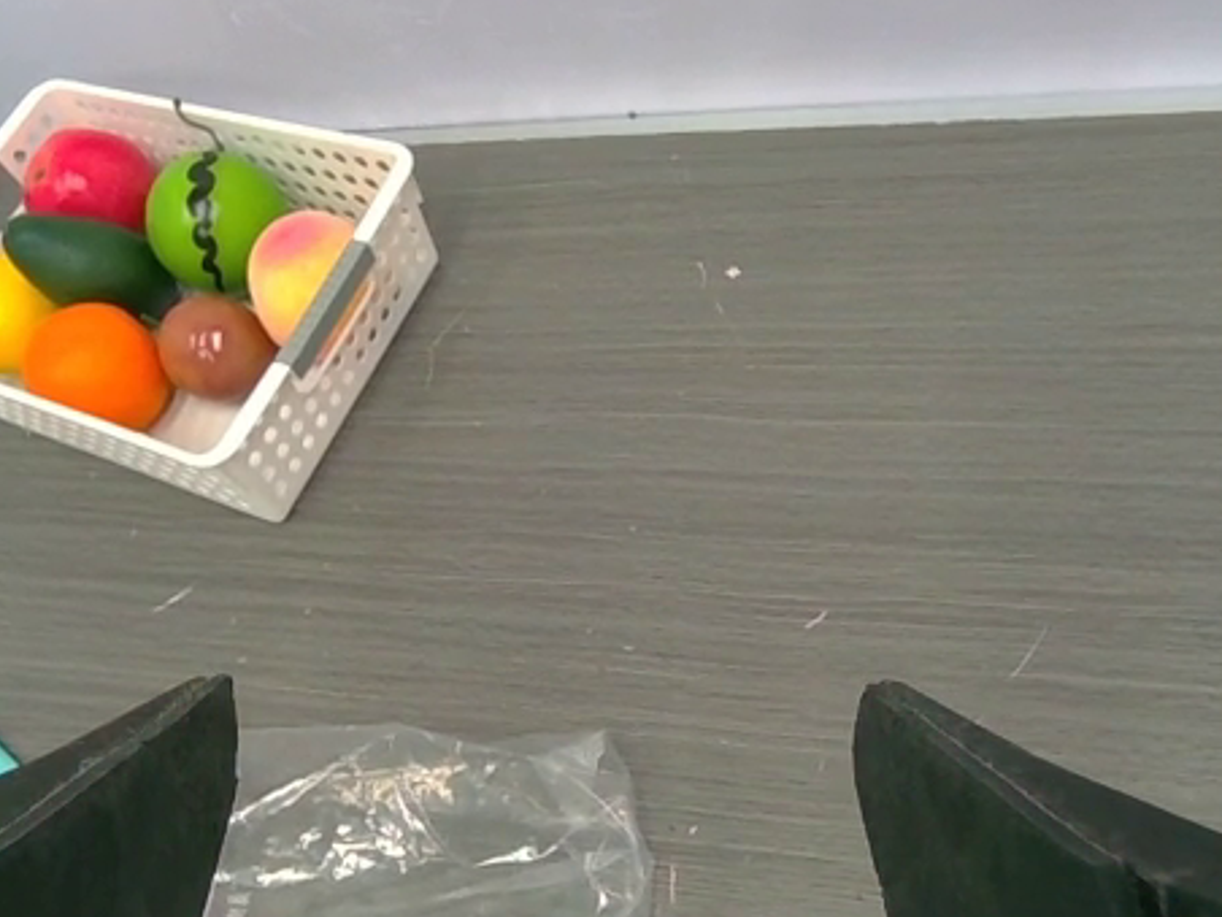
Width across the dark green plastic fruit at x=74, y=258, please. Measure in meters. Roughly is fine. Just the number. 0.05
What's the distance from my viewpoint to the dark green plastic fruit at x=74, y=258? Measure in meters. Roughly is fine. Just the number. 0.61
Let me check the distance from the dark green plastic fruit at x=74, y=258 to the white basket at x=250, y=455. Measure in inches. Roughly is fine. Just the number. 8
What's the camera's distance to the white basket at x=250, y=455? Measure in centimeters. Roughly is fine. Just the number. 53
